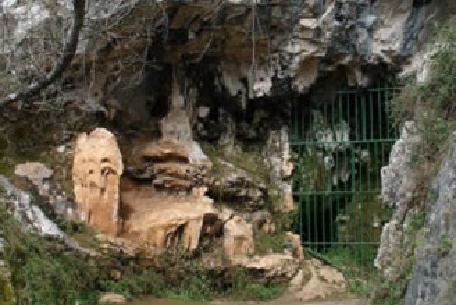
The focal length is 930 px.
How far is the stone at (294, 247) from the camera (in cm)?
1021.9
